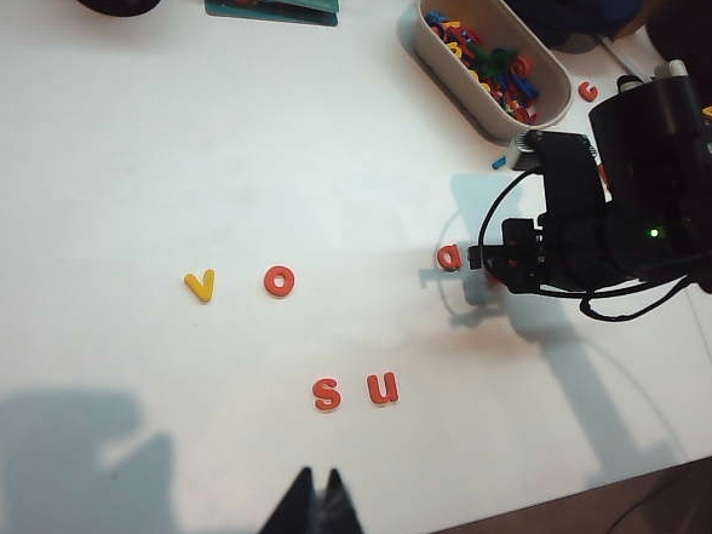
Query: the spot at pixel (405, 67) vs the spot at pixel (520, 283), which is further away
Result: spot at pixel (405, 67)
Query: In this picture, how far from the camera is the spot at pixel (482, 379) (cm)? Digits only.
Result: 47.4
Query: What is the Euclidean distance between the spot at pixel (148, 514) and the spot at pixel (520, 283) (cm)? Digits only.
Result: 30.4
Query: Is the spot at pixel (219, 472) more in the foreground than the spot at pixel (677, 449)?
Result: yes
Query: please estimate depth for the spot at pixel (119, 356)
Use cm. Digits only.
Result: 39.3
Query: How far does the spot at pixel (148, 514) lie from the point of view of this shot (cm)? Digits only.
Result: 36.5
